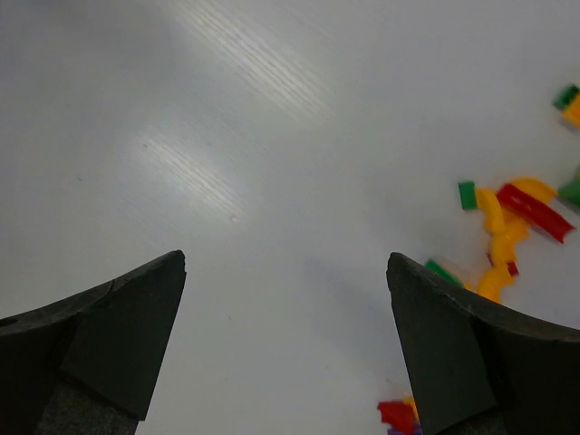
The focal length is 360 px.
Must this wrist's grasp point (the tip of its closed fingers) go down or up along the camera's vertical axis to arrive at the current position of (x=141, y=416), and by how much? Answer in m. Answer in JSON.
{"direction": "down", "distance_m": 0.045}

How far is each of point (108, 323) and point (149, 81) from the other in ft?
0.95

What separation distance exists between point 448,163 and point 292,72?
0.15 meters

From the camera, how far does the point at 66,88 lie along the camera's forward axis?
33.5cm

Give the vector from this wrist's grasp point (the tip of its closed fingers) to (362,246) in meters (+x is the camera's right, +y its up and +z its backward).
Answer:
(0.064, -0.010, -0.169)

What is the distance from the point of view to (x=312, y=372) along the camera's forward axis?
0.35 meters

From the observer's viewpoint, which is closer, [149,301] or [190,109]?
[149,301]

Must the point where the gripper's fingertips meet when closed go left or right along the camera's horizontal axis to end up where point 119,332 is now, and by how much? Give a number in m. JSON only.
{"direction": "left", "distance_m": 0.043}

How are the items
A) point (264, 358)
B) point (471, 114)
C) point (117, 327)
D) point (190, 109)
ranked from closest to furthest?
point (117, 327) → point (471, 114) → point (190, 109) → point (264, 358)

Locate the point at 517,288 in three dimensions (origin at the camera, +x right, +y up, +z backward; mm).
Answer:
(190, -63, -304)

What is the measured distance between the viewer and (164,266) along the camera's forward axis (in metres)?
0.13

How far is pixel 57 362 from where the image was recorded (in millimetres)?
72

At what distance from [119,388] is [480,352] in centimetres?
9.2

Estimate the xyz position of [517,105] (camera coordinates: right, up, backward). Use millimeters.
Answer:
(176, 88, -281)

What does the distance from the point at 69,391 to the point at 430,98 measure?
0.30 metres

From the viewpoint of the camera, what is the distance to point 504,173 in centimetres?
29.0

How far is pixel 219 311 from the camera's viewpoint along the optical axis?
13.78 inches

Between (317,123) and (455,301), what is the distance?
0.783 feet

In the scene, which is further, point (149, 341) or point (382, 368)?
point (382, 368)

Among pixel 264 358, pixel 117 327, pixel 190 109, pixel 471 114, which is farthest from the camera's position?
pixel 264 358

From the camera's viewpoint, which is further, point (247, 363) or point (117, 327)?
point (247, 363)

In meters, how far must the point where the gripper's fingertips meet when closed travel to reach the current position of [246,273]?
0.20

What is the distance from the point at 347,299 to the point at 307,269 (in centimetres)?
4.6

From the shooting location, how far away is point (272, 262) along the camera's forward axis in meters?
0.33

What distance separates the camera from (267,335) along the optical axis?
0.35 metres

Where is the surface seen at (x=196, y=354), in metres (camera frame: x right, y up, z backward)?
(-0.103, -0.143, -0.362)

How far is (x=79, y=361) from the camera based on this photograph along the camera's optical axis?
7.9 cm
